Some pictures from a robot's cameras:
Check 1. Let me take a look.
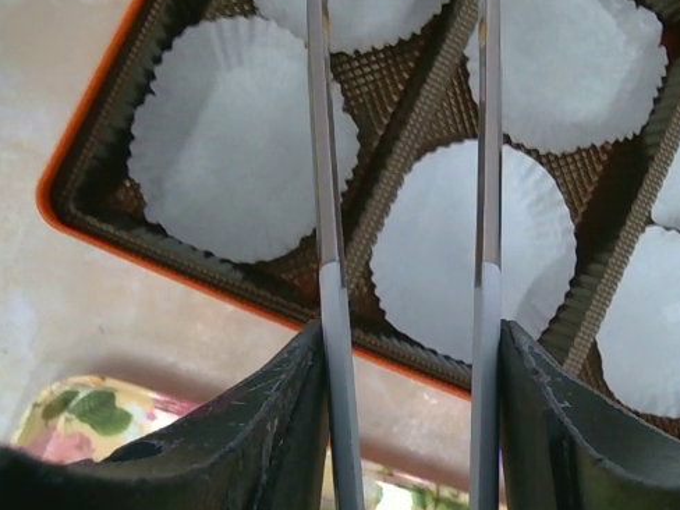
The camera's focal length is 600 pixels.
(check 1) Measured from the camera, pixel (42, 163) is 26.8 cm away.
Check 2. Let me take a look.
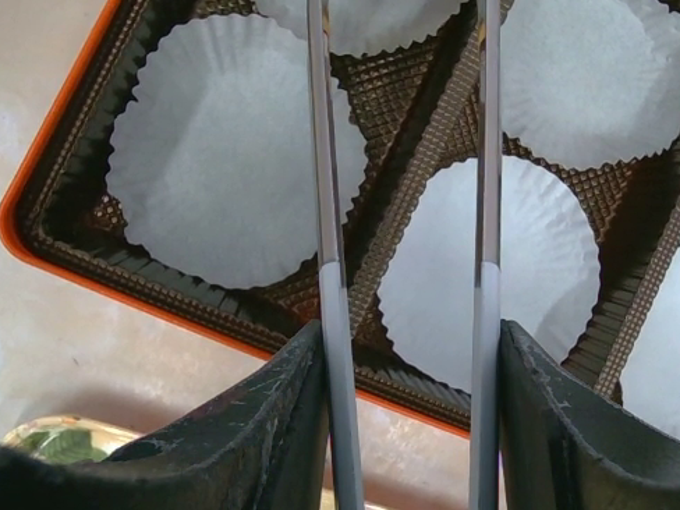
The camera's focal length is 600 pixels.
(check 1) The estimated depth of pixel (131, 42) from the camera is 21.9 cm.
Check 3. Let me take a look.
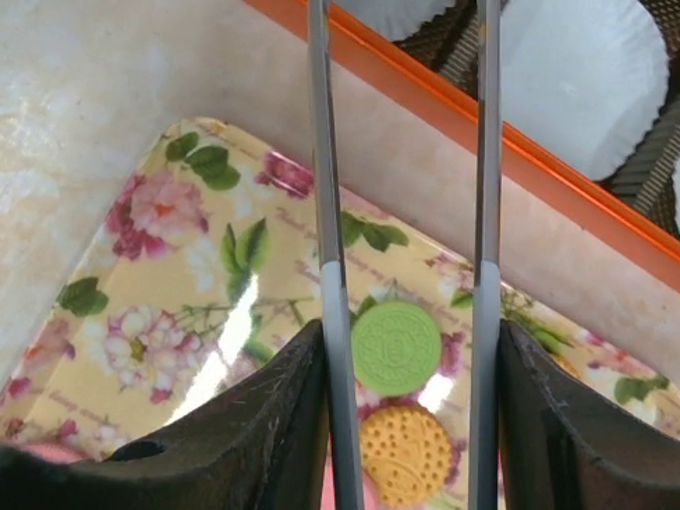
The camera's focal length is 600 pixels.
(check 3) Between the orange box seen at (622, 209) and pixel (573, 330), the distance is 7.2 cm.
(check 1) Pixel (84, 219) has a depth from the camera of 22.4 cm.
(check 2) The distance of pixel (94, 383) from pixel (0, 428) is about 3.5 cm.
